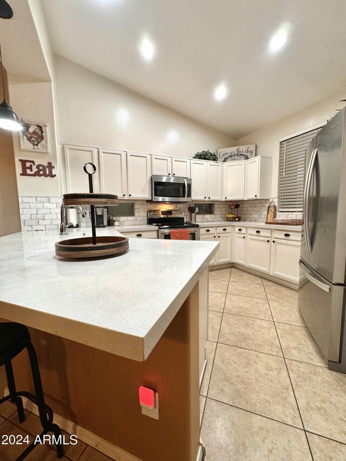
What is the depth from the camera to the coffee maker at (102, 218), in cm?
313.5
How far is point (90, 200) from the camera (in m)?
0.841
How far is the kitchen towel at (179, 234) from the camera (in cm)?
338.5
